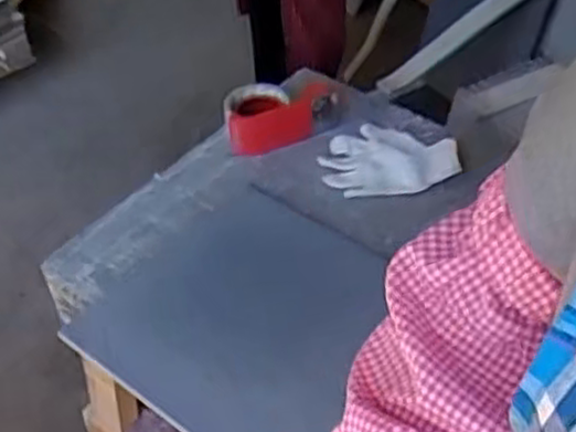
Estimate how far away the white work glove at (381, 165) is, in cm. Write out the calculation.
Endpoints: (317, 162), (459, 157)
Real size ≈ 18.1 cm
Apparent size = √((459 − 317)² + (162 − 157)²) = 142 px
Focal length ≈ 800 px
Distance = focal length × real size ÷ apparent size = 800 × 18.1 ÷ 142 = 102.0 cm
